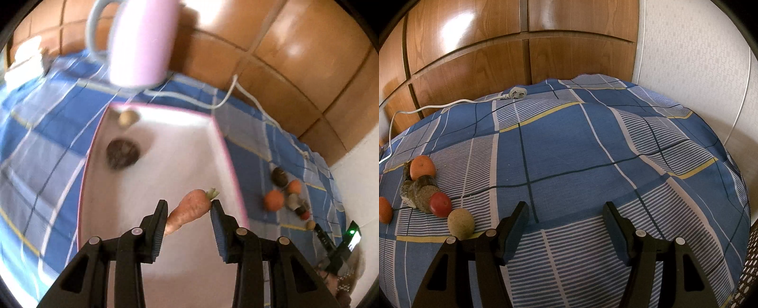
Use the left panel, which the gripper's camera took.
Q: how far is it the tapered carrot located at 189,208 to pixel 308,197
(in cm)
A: It's about 41.2 cm.
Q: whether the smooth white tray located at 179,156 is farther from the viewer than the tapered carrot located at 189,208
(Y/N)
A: Y.
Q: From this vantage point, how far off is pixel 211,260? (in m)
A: Maybe 0.150 m.
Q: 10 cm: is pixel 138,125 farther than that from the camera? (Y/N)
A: Y.
